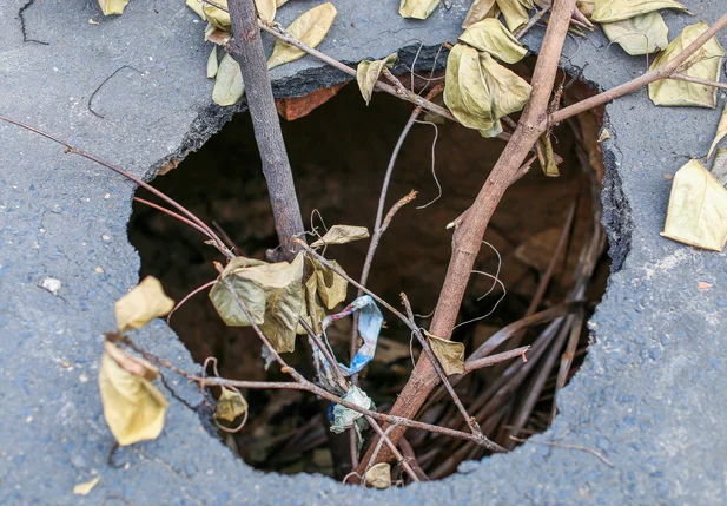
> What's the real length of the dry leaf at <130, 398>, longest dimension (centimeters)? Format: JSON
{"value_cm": 8.4}
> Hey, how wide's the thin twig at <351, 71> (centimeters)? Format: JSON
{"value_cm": 0.8}
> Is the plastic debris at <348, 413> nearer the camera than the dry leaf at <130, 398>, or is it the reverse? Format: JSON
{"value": "dry leaf"}
